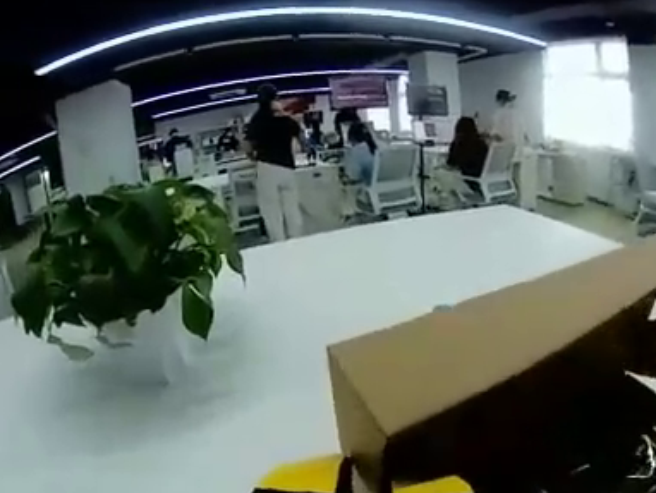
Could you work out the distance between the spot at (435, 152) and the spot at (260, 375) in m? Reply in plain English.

From the spot at (435, 152) to the spot at (260, 375) it is 3.466 meters.

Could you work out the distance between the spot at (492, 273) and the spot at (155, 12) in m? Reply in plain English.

From the spot at (492, 273) to the spot at (155, 12) it is 3.974 meters.

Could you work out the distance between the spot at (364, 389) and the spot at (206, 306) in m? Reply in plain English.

From the spot at (364, 389) to the spot at (206, 306) it is 0.375 meters.

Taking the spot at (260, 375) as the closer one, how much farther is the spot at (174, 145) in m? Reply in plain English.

Seen from the camera, the spot at (174, 145) lies further off than the spot at (260, 375) by about 4.784 meters.

